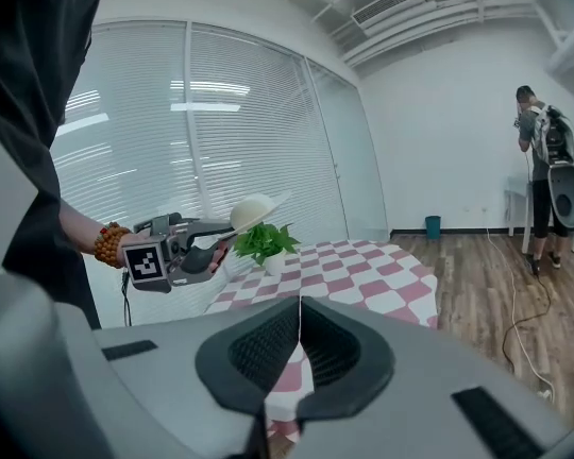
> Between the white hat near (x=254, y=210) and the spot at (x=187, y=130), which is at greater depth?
The spot at (x=187, y=130) is further away.
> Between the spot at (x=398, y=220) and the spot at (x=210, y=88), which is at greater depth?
The spot at (x=398, y=220) is further away.
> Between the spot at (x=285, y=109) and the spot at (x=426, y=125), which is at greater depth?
The spot at (x=426, y=125) is further away.
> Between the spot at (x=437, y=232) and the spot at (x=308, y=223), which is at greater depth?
The spot at (x=437, y=232) is further away.
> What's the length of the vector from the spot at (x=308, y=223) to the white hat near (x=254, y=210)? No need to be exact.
It comes to 90 cm.
